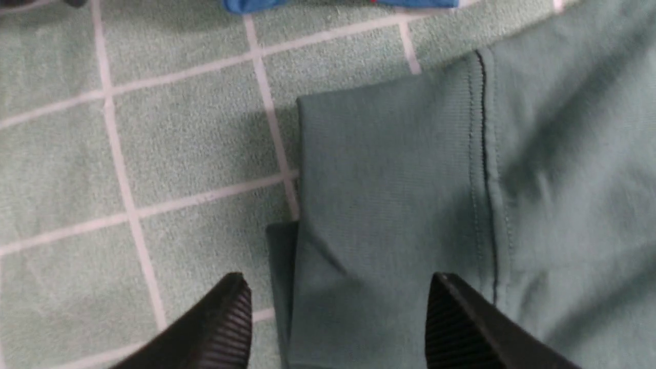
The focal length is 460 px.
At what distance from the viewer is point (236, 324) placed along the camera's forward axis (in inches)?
3.96

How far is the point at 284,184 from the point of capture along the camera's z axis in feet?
0.46

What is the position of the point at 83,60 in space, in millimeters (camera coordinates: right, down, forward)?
(-77, -40, 145)

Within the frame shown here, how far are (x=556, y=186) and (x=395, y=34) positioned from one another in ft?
0.21

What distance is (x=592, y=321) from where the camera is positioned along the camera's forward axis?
0.13m

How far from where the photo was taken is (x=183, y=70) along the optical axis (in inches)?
5.64

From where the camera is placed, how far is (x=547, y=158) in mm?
135

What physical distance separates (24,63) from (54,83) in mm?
12

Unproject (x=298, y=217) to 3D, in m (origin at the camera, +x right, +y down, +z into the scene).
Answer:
(-0.010, 0.008, 0.139)

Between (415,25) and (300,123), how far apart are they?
0.152ft

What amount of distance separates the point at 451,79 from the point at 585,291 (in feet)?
0.23

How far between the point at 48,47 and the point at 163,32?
1.44 inches

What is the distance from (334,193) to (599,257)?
0.08 metres

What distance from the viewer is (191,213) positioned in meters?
0.14

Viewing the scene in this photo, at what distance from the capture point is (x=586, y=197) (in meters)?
0.13

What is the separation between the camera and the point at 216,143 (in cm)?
14.1

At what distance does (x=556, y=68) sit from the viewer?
13.8 centimetres

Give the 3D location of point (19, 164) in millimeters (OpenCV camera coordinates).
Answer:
(-96, -8, 143)
